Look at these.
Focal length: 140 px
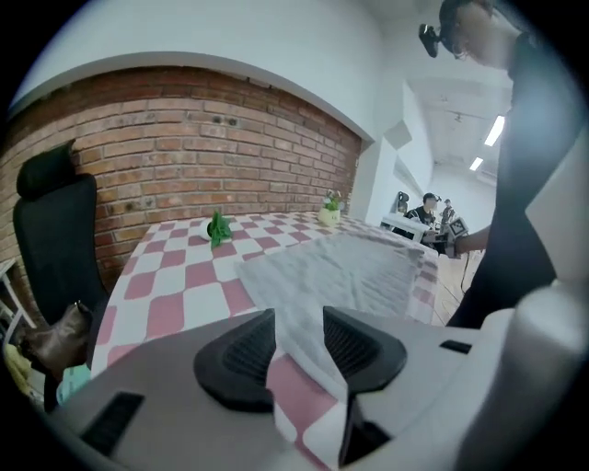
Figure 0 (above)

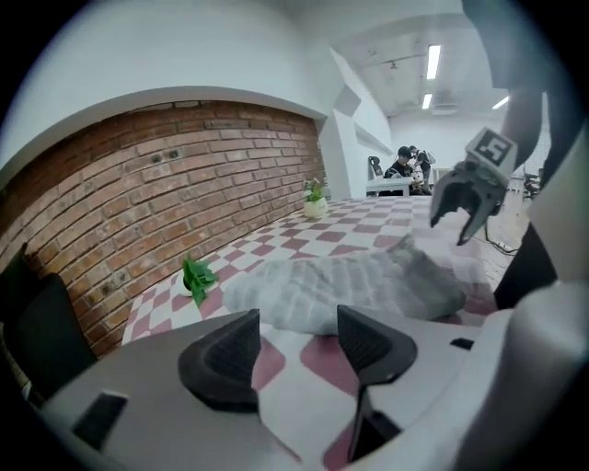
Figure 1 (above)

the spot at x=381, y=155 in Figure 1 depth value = 2.908 metres
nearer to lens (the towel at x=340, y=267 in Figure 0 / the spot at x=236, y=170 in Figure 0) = the towel at x=340, y=267 in Figure 0
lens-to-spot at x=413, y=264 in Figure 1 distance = 0.204 metres
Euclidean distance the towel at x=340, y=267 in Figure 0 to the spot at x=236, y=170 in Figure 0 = 0.627 metres
